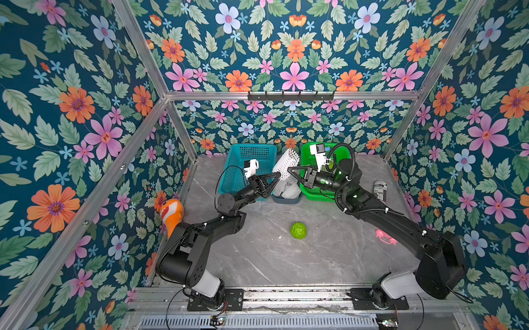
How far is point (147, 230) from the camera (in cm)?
85.7
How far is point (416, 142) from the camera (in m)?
1.008
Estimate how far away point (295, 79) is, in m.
0.904
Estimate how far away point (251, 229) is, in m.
0.934
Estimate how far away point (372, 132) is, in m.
1.135
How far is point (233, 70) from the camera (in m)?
0.867
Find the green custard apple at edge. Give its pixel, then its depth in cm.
(299, 230), 87.0 cm
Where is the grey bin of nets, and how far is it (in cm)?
(279, 200), 102.3 cm
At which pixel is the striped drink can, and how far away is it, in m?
(380, 186), 1.041 m
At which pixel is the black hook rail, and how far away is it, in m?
(328, 96), 0.936 m
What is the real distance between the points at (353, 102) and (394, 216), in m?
0.669
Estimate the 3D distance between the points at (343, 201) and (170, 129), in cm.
91.9
